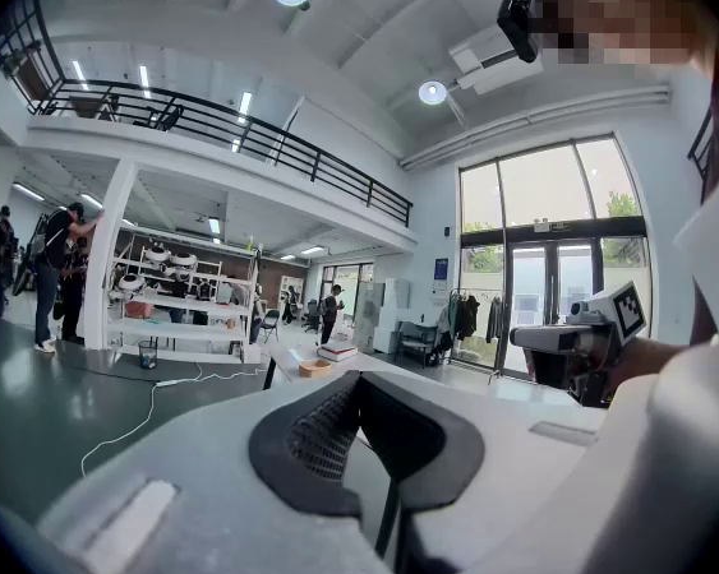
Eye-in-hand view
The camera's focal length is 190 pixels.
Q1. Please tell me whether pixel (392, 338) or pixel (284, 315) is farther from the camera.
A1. Pixel (284, 315).

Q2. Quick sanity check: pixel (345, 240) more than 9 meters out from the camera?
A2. Nope.

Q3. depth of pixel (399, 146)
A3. About 4.15 meters.

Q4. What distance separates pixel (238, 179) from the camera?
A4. About 2.09 meters.

